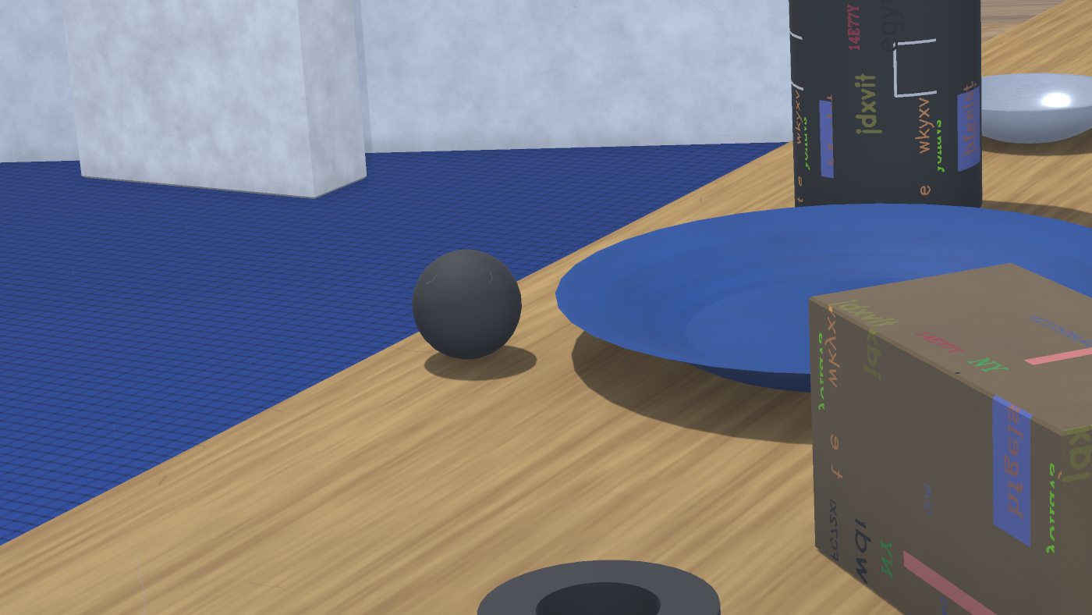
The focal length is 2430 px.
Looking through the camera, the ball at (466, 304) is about eighty-six centimetres away.
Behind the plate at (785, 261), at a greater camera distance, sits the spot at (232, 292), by two hundred forty-one centimetres.
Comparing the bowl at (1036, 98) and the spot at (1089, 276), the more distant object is the bowl at (1036, 98).
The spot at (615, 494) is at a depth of seventy-five centimetres.
